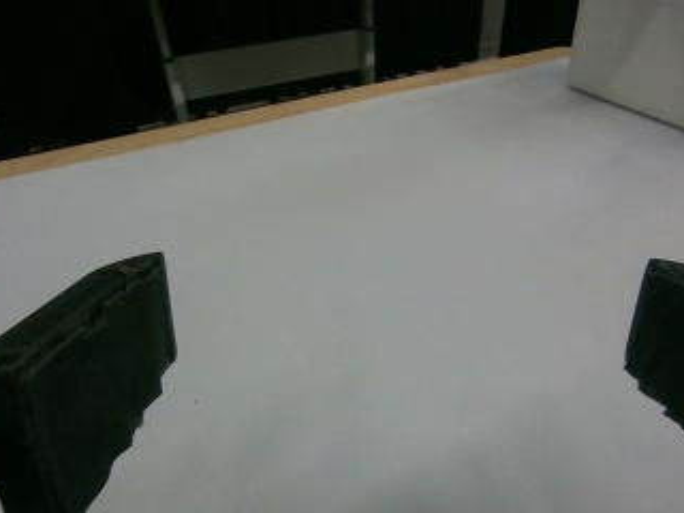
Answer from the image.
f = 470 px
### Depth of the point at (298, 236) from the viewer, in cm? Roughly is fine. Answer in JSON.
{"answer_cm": 28}

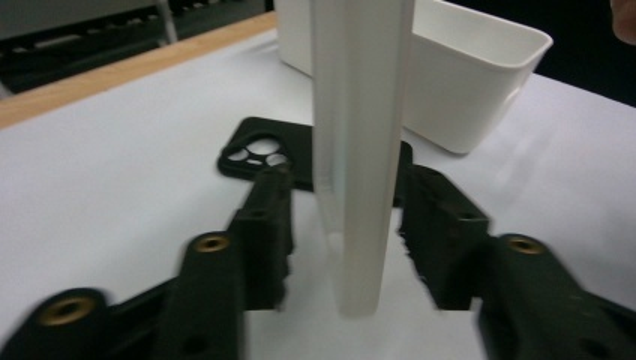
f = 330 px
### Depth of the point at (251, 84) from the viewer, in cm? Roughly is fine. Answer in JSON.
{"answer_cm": 38}

